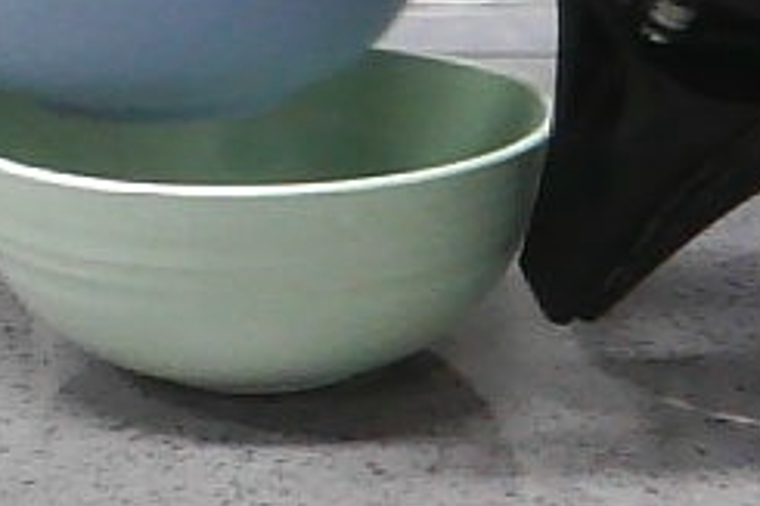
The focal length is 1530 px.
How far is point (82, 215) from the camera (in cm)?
28.3
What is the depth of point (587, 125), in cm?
29.9
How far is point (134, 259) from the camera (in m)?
0.284
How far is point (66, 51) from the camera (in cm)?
28.2
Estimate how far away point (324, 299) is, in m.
0.290
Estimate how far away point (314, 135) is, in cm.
39.9
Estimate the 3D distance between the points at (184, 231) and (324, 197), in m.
0.026
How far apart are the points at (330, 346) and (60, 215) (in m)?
0.057
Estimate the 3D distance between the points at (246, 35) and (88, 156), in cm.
10.7
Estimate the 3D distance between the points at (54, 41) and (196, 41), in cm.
2.6
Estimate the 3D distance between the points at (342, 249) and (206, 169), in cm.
12.4
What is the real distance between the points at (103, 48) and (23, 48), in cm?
1.6
